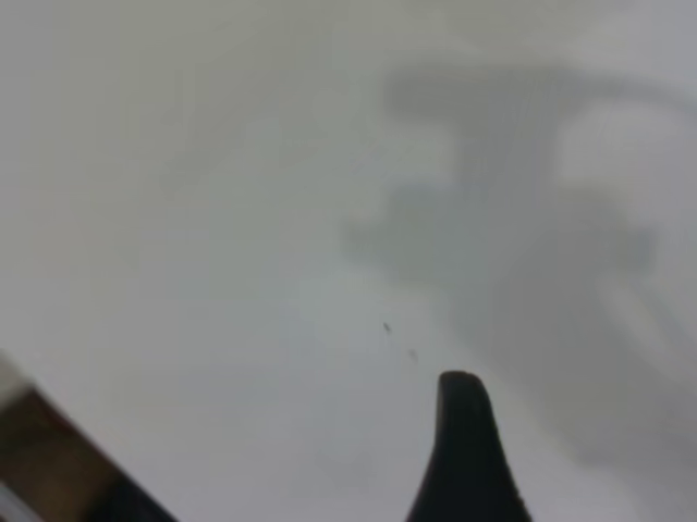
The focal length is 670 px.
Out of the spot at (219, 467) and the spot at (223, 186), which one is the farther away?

spot at (219, 467)

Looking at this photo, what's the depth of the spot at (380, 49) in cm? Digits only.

34.9

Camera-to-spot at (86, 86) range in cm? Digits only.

39.2

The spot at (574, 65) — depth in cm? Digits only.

33.0

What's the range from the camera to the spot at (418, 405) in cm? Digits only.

40.3

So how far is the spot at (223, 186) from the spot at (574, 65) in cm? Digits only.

20.1

